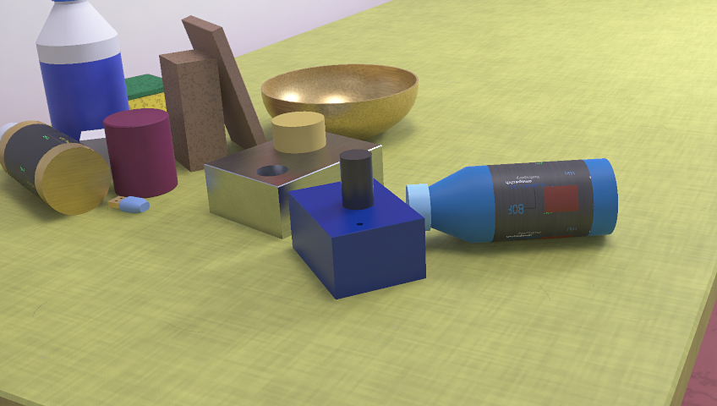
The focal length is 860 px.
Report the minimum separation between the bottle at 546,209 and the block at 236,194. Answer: ~6.1 centimetres.
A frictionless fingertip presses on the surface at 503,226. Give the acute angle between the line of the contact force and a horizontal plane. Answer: ~14 degrees.
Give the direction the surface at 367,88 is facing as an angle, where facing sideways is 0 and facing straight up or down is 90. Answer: ~32 degrees.
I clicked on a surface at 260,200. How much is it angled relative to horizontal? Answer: ~90 degrees.
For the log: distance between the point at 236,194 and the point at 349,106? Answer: ~15.6 centimetres.
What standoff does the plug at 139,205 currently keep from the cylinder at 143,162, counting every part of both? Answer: ~1.0 centimetres.
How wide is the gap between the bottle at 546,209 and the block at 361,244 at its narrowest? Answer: ~0.7 centimetres.
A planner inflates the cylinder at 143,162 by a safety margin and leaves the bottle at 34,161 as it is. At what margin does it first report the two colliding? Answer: ~0.9 centimetres.
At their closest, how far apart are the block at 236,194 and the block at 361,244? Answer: ~1.5 centimetres.
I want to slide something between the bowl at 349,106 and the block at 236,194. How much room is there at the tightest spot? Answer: ~3.8 centimetres.
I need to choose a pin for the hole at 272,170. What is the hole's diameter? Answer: ~2.3 centimetres.
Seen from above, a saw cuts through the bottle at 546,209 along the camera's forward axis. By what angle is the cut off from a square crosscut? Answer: ~2 degrees.
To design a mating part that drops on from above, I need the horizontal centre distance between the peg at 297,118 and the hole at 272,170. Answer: ~5.6 centimetres.
